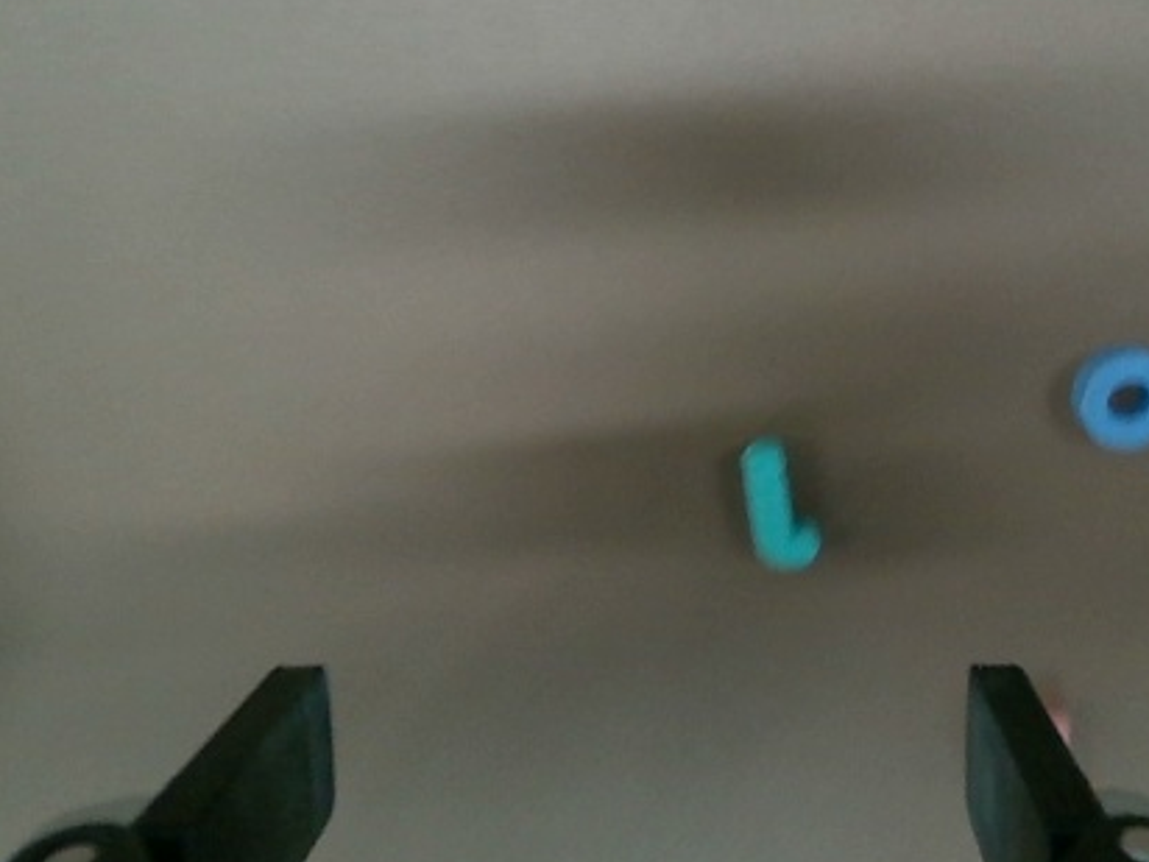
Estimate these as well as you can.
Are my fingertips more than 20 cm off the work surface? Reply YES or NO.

NO.

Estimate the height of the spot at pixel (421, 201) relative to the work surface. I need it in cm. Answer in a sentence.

Measured up from the work surface, the spot at pixel (421, 201) is at 0.0 cm.

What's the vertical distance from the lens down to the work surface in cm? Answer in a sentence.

The camera is 25.1 cm above the work surface.

